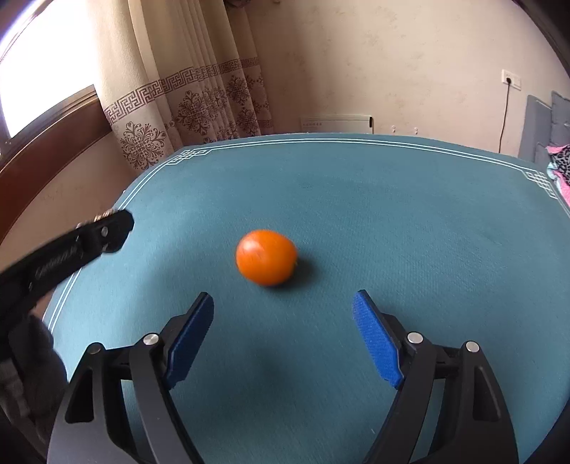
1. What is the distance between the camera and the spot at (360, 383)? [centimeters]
9.9
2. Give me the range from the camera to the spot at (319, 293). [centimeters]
14.4
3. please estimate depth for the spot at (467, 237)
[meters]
0.142
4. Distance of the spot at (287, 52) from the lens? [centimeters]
86.9
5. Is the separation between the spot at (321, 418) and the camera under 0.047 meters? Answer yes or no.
No
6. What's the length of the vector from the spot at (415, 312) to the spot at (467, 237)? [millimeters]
93
